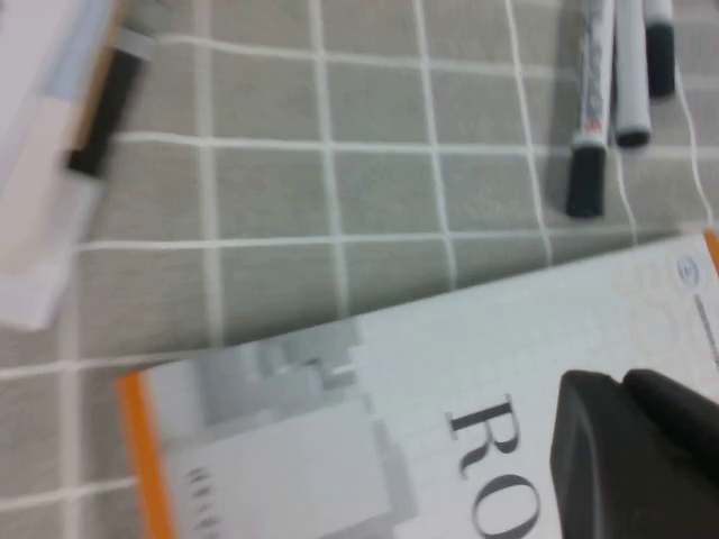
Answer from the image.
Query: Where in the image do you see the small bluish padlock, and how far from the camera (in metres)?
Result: I'd need a view that shows the small bluish padlock, and this one doesn't.
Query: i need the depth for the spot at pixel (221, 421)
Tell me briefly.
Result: Estimated at 0.217 meters.
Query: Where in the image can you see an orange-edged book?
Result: (371, 438)
